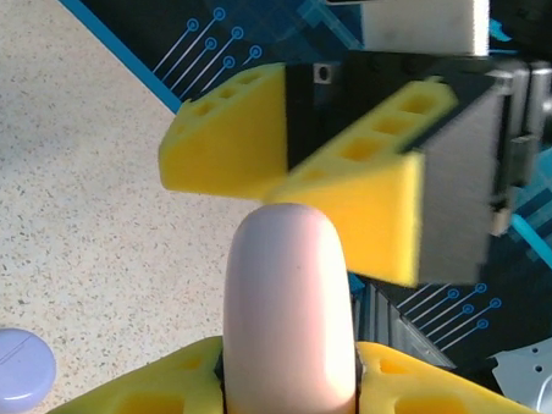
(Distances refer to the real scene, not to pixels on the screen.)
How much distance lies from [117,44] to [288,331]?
724 mm

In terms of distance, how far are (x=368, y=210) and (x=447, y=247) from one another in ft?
0.10

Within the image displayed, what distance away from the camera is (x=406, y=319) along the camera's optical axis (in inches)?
30.75

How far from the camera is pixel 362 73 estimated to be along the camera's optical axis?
7.11 inches

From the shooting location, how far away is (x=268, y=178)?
7.57 inches

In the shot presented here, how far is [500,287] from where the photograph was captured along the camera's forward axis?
73.3 centimetres

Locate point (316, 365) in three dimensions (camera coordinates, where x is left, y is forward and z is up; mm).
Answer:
(-6, 66, -22)

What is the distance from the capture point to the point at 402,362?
0.08 metres

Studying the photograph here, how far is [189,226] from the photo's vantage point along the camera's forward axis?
51.6 cm

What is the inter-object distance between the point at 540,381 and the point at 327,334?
0.42 metres

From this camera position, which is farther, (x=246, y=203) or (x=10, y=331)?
(x=246, y=203)

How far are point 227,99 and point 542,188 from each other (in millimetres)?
632

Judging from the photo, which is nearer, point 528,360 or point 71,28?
point 528,360

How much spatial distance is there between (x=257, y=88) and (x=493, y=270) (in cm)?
66.1

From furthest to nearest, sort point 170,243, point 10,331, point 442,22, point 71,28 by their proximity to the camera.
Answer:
point 71,28 → point 170,243 → point 10,331 → point 442,22

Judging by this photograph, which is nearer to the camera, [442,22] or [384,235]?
[384,235]

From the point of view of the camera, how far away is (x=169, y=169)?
163mm

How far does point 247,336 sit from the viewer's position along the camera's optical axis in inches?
2.68

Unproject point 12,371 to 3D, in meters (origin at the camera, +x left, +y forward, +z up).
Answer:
(0.146, 0.268, -0.092)

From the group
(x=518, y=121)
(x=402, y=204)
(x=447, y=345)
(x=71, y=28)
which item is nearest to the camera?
(x=402, y=204)

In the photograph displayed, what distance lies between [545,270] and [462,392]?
74.8 centimetres

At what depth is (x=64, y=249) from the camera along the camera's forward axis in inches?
14.74

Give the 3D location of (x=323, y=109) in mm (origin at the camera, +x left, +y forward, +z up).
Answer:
(-20, 203, 42)
